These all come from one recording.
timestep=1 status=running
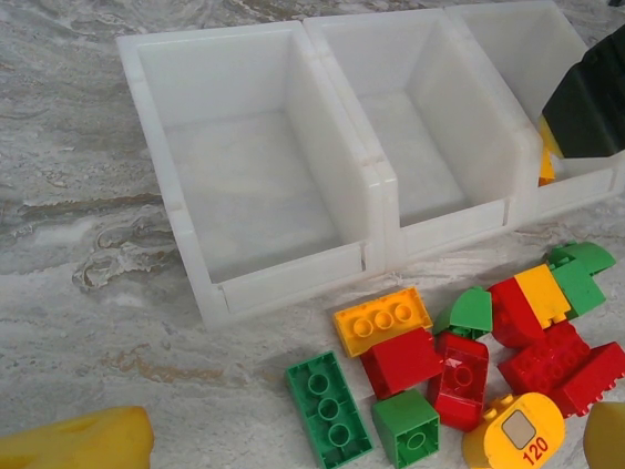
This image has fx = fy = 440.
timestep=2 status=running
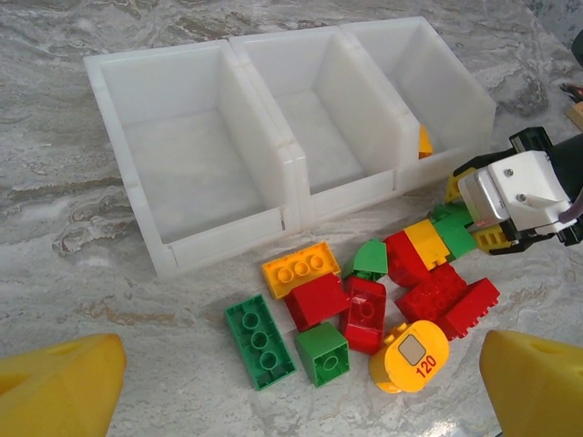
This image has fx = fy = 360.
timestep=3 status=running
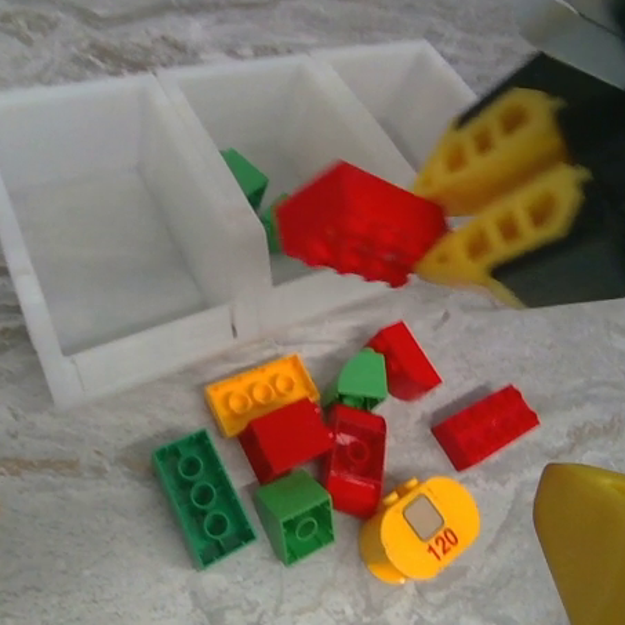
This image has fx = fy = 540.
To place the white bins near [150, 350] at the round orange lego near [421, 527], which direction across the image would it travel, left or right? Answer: right
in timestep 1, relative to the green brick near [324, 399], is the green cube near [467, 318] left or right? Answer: right
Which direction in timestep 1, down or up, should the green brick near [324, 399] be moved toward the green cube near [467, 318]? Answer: up
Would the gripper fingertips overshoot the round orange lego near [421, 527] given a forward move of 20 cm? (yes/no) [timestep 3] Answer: yes
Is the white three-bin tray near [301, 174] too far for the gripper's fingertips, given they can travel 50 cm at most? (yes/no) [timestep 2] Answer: no
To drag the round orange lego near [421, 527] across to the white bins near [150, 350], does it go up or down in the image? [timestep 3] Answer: up
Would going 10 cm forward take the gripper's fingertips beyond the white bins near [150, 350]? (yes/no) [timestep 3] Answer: no
